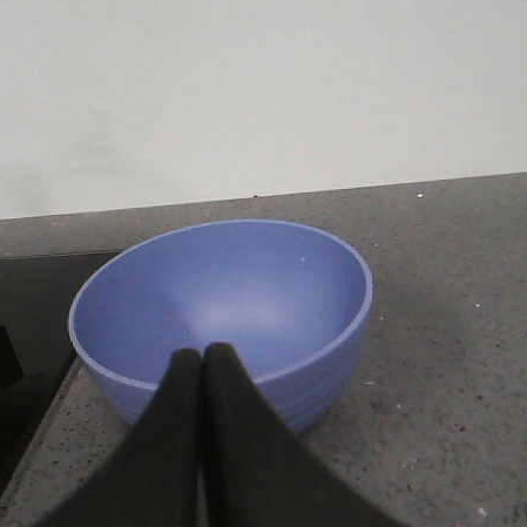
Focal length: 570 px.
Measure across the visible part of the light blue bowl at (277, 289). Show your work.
Real span ≈ 13.9 cm
Edges: (70, 313), (364, 330)
Apparent span = √((364 − 70)² + (330 − 313)²) = 294 px
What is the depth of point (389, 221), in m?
0.47
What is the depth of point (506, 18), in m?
0.48
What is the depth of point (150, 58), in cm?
53.1
